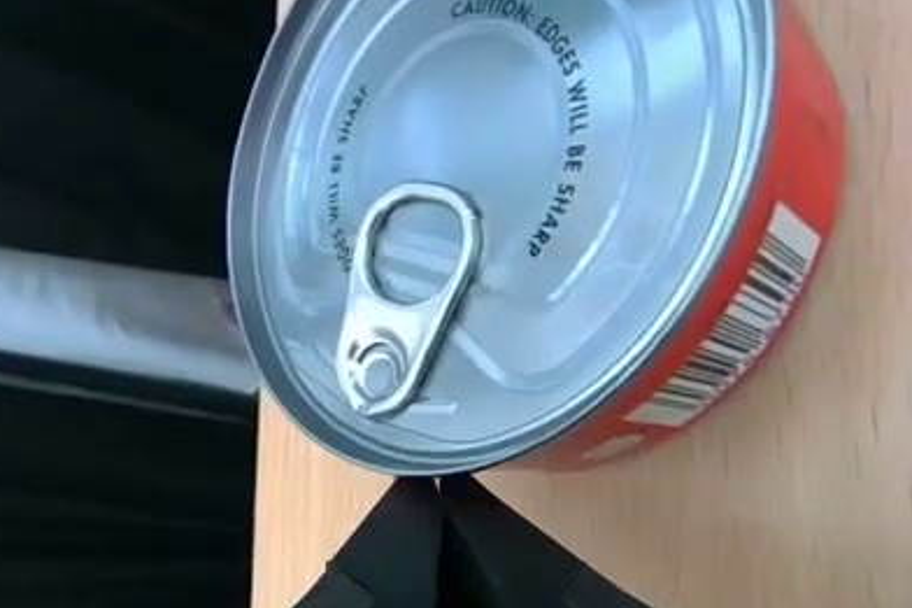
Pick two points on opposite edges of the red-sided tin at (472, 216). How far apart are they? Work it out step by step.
Actual size ≈ 9.1 cm
Edges: (229, 216), (836, 216)
Size in the image = 836 − 229 = 607 px
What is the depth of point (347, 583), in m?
0.07
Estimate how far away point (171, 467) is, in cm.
114.6
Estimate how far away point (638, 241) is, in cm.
8.9
